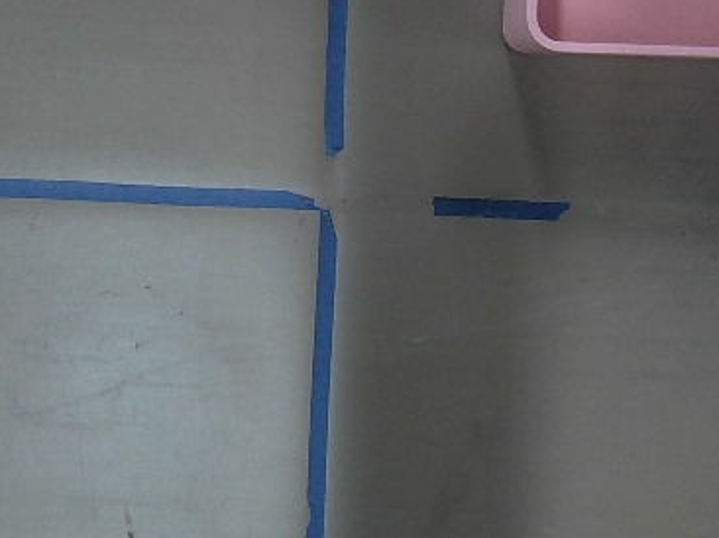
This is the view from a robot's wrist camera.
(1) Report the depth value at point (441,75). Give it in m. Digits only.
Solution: 0.482
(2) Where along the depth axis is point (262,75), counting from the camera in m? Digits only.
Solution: 0.479
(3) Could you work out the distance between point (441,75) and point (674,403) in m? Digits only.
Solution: 0.224
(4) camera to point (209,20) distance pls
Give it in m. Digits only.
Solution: 0.474
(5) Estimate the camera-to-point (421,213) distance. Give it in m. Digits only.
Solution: 0.493
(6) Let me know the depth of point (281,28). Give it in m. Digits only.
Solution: 0.476
